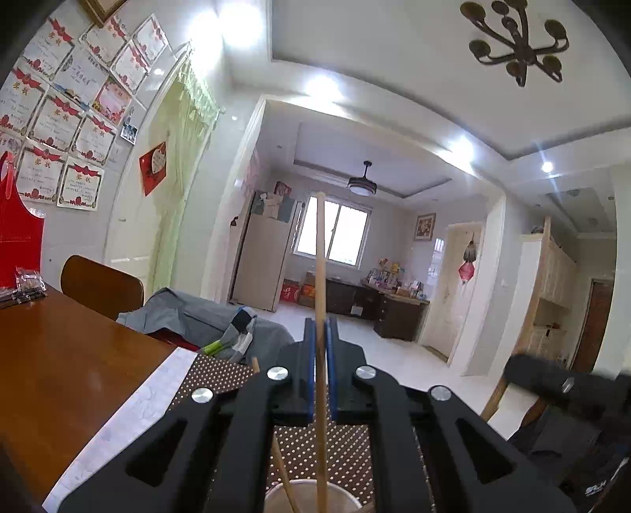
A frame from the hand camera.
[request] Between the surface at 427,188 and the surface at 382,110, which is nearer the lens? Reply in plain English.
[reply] The surface at 382,110 is closer to the camera.
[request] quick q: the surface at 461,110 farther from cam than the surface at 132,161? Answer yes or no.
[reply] Yes
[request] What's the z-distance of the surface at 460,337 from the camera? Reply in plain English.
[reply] Roughly 7.5 ft from the viewpoint.
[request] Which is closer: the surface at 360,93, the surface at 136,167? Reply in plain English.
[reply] It's the surface at 136,167.
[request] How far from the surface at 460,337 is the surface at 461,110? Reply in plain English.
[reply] About 7.5 ft.
